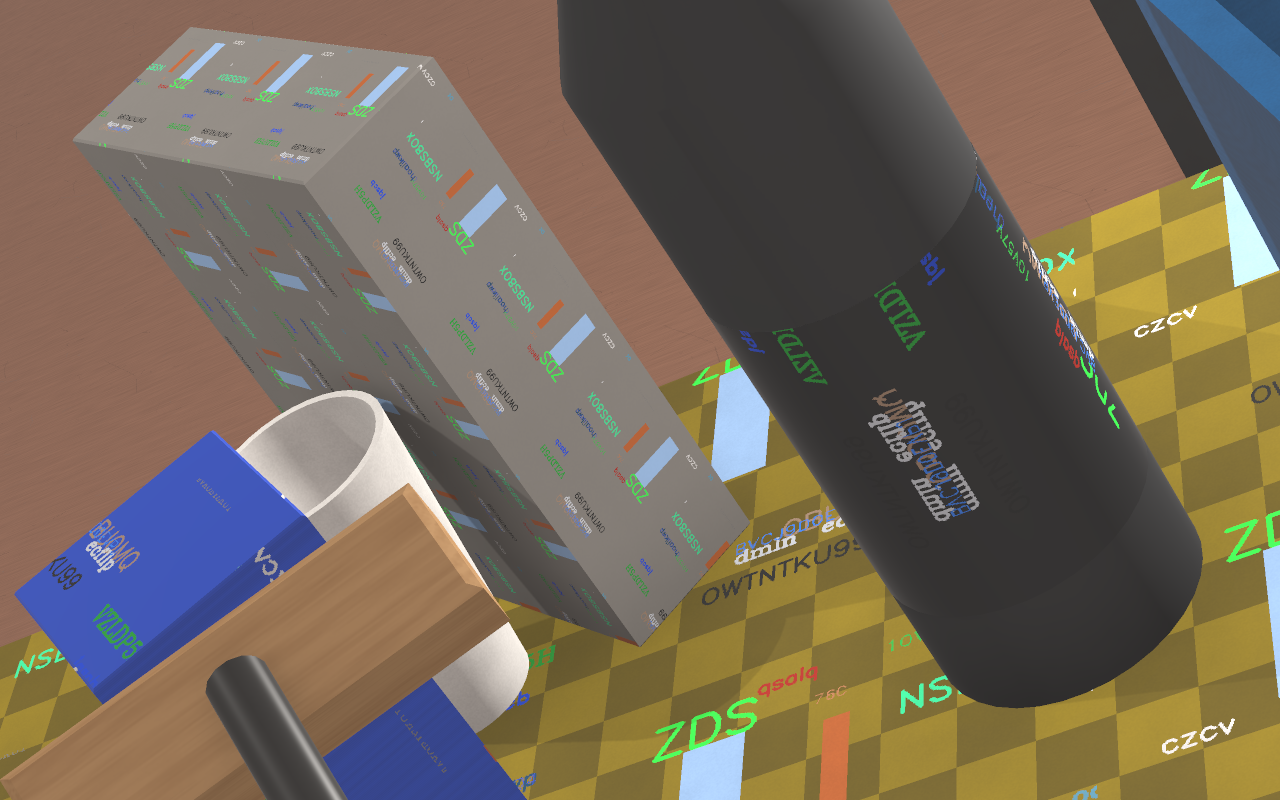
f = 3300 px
Q1. Find the depth of point (501, 454). Use centimeters.
A1. 105 centimetres

Q2. how far between point (478, 779) and the box at (419, 310)
Use centimeters.
A2. 19 centimetres

Q3. Check: the box at (419, 310) nearer than 200 centimetres to camera? Write 1 for yes and 0 for no.
A3. 1

Q4. checking depth order, point (478, 779) or point (260, 406) nearer the camera?
A4. point (478, 779)

Q5. Of the two, point (418, 381) and point (905, 2), which is closest to the camera?
A5. point (418, 381)

Q6. How much distance separates the camera from point (321, 20)? Use centimeters.
A6. 381 centimetres

Q7. Distance of point (1242, 141) from the lens? Use centimeters.
A7. 89 centimetres

